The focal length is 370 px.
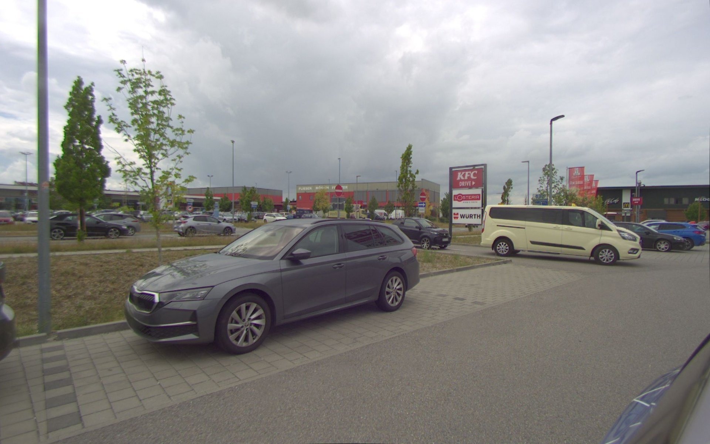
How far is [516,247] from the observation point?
1417 centimetres

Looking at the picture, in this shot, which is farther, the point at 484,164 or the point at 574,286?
the point at 484,164

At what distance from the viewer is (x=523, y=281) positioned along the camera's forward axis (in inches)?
349

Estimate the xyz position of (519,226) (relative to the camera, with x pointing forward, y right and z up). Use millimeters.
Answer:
(14005, 6442, -329)

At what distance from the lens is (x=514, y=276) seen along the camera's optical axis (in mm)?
9452

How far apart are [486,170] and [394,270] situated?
1702cm

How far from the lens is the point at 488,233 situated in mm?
14753

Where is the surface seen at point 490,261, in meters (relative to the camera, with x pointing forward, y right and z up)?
(11.63, 4.44, -1.32)

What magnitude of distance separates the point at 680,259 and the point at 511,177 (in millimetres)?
32421

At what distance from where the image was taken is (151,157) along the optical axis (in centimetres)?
896

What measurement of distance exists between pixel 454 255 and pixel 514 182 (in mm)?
35465

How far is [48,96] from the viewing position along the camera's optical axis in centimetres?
484

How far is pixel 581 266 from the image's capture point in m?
11.4

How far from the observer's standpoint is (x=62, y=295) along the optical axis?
9.83 meters

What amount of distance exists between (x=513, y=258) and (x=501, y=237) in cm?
217

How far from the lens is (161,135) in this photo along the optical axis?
9426 millimetres

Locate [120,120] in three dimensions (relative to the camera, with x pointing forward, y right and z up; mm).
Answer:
(8890, -5565, 2255)

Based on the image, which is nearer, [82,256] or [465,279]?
[465,279]

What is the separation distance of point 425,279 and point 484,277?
1.59 metres

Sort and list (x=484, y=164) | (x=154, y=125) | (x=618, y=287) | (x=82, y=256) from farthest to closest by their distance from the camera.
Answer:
(x=484, y=164), (x=82, y=256), (x=154, y=125), (x=618, y=287)

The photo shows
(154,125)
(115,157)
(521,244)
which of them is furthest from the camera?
(521,244)

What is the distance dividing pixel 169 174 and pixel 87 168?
810 cm

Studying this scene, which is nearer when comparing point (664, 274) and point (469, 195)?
point (664, 274)
